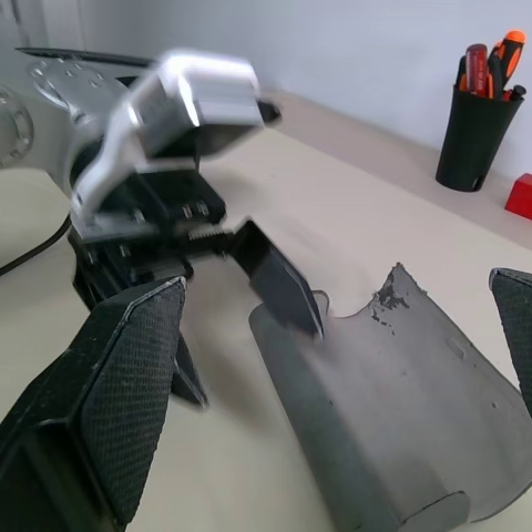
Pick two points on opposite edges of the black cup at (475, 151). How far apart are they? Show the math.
Actual size: about 11.2 cm
Opposite edges: (467, 191), (487, 98)
Size in pixels = sqrt((487 - 467)^2 + (191 - 98)^2) = 95 px
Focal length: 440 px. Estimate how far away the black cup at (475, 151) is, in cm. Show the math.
Distance from the camera = focal length * actual size / size in pixels = 440 * 11.2 / 95 = 51.9 cm
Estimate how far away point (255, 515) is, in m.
0.191
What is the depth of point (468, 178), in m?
0.535
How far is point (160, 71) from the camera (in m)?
0.156
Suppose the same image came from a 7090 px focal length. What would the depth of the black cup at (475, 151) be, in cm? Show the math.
Distance from the camera = focal length * actual size / size in pixels = 7090 * 11.2 / 95 = 835.9 cm
